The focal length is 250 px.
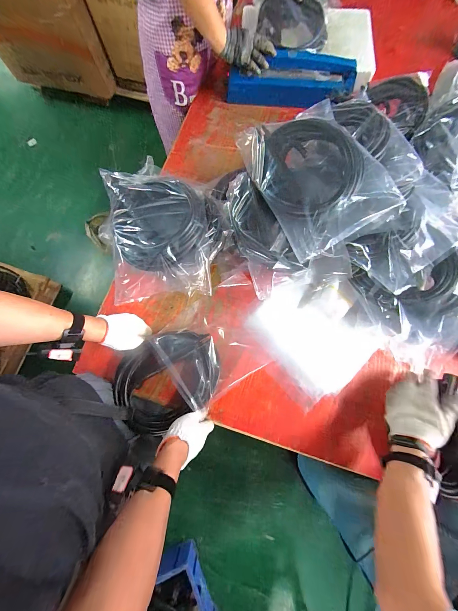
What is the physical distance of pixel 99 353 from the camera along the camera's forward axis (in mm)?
676

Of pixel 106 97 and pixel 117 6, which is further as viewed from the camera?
pixel 106 97

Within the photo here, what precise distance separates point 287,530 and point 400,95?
5.748 feet

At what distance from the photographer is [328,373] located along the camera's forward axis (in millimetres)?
640

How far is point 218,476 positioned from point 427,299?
1282 mm

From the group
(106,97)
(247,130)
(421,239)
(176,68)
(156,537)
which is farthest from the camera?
(106,97)

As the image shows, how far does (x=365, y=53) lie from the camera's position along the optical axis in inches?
34.38

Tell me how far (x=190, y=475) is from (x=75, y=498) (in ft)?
3.97

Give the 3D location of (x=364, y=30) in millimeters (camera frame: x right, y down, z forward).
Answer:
(455, -921, 845)

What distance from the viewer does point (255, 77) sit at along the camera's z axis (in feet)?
2.54

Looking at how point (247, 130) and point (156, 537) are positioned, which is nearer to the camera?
point (156, 537)

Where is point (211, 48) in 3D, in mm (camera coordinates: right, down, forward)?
(-49, -729, 715)

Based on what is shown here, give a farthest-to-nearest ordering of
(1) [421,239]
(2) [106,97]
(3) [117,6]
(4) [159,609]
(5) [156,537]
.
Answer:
1. (2) [106,97]
2. (3) [117,6]
3. (4) [159,609]
4. (1) [421,239]
5. (5) [156,537]

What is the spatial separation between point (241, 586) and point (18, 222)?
236.3 centimetres

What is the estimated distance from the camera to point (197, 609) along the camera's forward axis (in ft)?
3.64

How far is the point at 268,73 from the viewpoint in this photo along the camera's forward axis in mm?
765

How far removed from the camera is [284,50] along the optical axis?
729 mm

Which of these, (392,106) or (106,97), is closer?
(392,106)

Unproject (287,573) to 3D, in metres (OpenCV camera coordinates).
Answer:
(0.290, 1.316, 1.239)

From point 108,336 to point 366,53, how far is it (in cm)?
123.6

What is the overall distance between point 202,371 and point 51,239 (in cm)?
159.2

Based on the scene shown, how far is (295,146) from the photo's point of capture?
0.60 meters

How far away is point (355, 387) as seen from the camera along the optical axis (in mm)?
626
